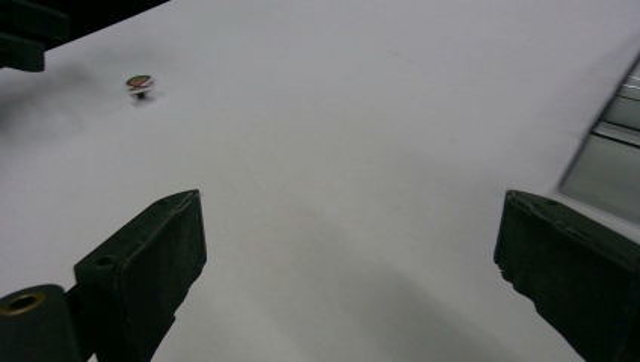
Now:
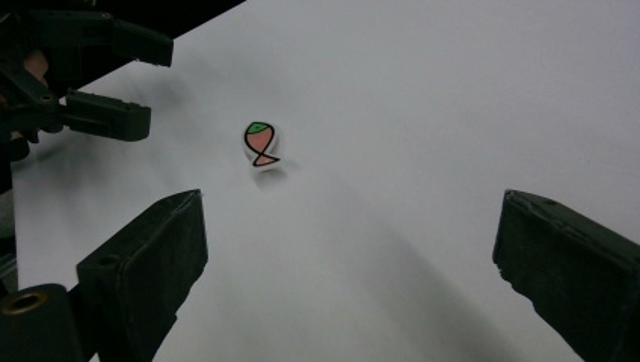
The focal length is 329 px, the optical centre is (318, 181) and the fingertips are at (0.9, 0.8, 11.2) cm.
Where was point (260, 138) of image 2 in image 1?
[138, 81]
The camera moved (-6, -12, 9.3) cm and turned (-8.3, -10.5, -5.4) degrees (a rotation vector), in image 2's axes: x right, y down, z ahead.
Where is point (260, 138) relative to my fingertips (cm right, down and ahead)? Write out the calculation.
Same point in image 1: (138, 81)
Lens distortion: small
Without the rotation = (138, 81) rotated by (8.3, 10.5, 5.4) degrees = (214, 23)
Disparity in y = 23 - 138 = -115 px
Pixels from centre = 23 - 181 = -158 px
Depth = (focal length * move down - pixels from centre * move ahead) / disparity = (329 * (-12) - (-158) * 9.3) / (-115) = (-3948 - (-1469.4)) / (-115) = -2478.6 / (-115) = 21.6 cm
Right of the camera = (x - centre x) * depth / focal length = (260 - 318) * 21.6 / 329 = -3.8 cm
Down from the camera = (y - centre y) * depth / focal length = (138 - 181) * 21.6 / 329 = -2.8 cm
Offset = (right, down, depth) - fingertips = (-3.8, -2.8, 21.6) - (0.9, 0.8, 11.2) = (-4.7, -3.6, 10.4) cm
Is that point where the fingertips would close? no
